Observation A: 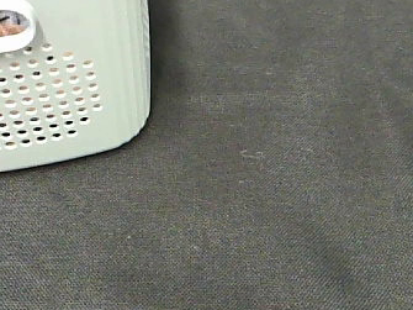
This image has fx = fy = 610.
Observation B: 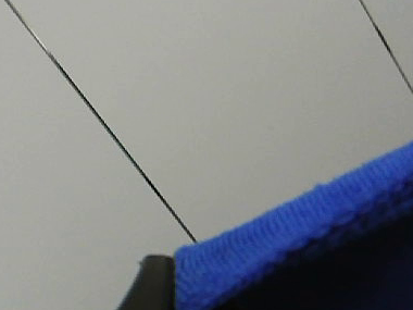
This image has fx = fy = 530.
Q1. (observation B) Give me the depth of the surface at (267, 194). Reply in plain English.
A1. Estimated at 840 millimetres.

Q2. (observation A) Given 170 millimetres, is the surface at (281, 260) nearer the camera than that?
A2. no

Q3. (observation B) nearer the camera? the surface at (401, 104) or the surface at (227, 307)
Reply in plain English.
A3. The surface at (227, 307), I think.

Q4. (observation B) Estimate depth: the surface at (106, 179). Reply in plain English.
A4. Its depth is about 759 millimetres.

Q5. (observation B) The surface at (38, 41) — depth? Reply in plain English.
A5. The camera is 707 millimetres from the surface at (38, 41).

